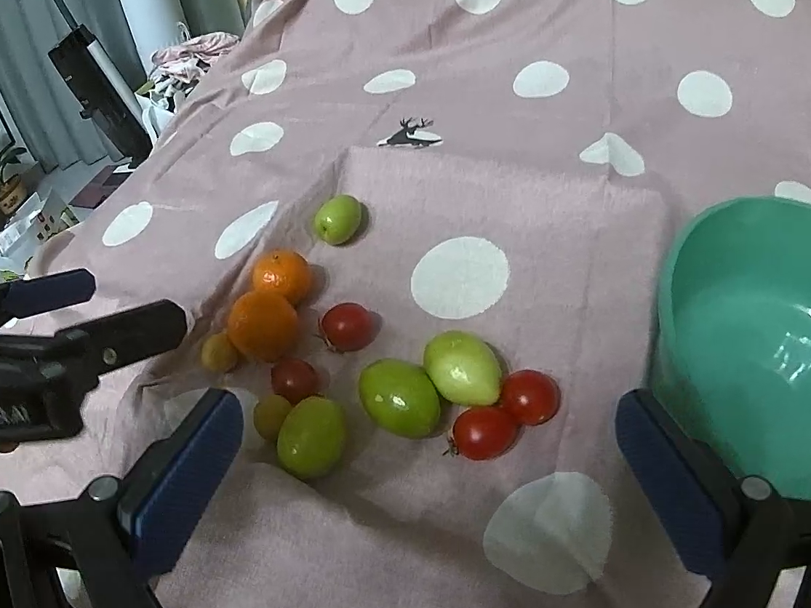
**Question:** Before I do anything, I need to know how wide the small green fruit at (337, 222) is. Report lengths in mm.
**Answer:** 42

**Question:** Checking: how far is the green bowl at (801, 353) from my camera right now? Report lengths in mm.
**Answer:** 214

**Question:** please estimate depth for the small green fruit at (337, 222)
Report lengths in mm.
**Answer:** 337

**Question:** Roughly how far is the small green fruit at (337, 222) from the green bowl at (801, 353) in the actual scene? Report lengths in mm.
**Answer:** 350

